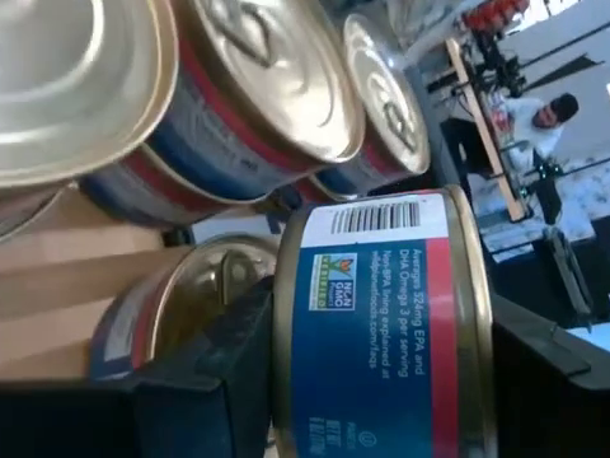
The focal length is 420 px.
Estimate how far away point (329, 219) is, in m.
0.100
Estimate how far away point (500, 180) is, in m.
2.570
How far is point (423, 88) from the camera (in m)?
2.880
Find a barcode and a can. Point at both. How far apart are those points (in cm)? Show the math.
Barcode: at (397, 215), depth ≈ 9.5 cm
Can: at (383, 389), depth ≈ 7.7 cm
Difference across the image ≈ 3.4 cm
Depth difference = 9.5 - 7.7 = 1.8 cm
Total distance = sqrt(difference across the image^2 + depth difference^2) = sqrt(3.4^2 + 1.8^2) = 3.8 cm
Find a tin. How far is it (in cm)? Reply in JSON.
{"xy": [263, 121], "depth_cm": 11.3}
